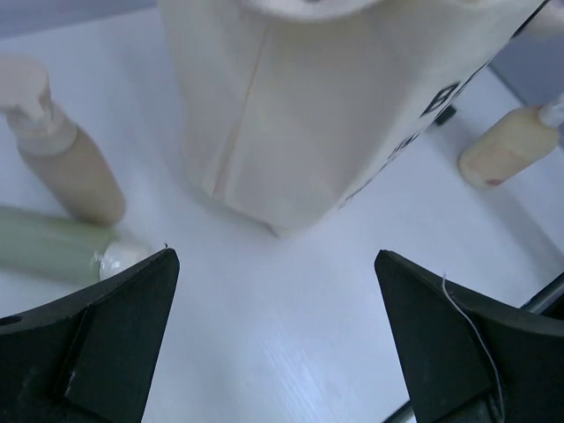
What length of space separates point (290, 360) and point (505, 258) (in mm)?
355

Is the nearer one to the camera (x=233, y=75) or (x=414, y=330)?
(x=414, y=330)

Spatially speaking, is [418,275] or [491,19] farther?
[491,19]

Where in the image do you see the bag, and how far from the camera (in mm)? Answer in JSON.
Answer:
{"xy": [286, 141], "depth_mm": 269}

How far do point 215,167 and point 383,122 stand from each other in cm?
19.2

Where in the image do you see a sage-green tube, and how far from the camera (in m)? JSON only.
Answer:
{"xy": [53, 246], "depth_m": 0.334}

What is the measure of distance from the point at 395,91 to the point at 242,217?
0.989ft

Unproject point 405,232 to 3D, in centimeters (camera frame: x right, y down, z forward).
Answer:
(17.5, 2.5, 49.1)

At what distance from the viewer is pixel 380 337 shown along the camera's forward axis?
1.393ft

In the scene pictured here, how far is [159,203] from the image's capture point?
1.444 ft

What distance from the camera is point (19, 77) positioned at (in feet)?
0.796

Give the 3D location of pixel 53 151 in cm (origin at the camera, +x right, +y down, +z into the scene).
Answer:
(-19.5, -5.4, 28.9)

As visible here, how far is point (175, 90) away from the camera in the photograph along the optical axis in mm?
513

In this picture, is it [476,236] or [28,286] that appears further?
[476,236]

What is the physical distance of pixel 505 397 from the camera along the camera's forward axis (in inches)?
2.64

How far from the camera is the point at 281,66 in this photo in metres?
0.227

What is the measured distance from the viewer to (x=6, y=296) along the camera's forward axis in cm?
36.6

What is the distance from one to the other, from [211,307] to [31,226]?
0.203 m

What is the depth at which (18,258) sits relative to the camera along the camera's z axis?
33.0cm
